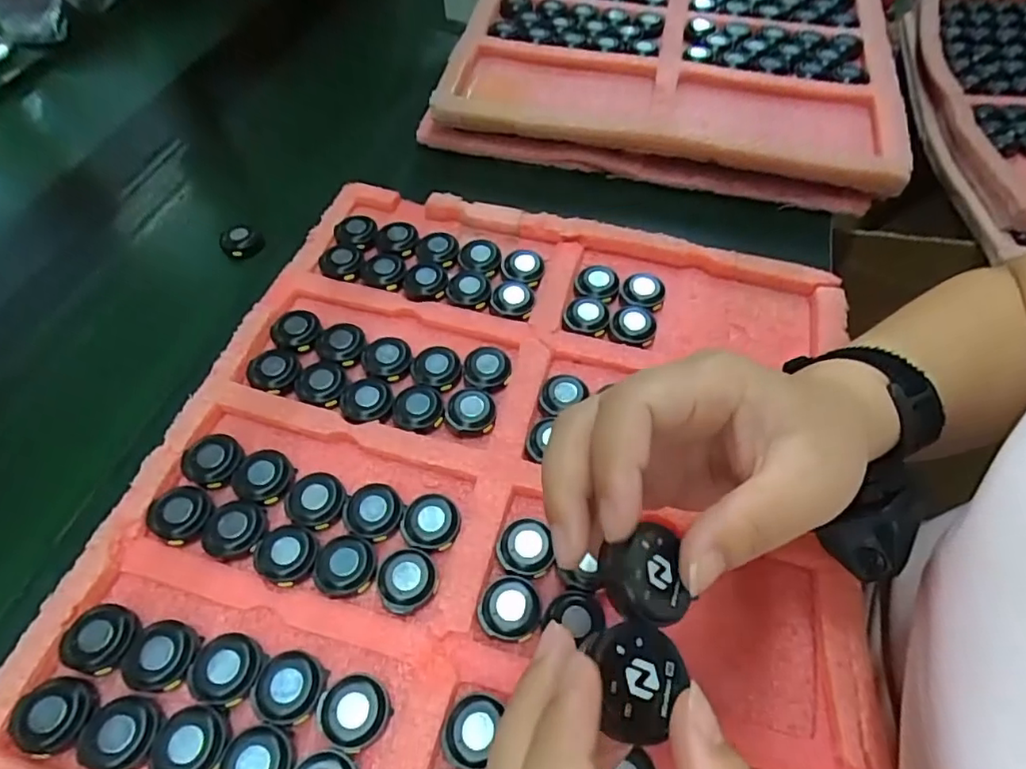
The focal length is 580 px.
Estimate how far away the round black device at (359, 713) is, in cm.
25.9
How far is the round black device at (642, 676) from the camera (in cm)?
15.8
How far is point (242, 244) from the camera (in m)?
0.45
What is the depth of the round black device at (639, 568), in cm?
17.5
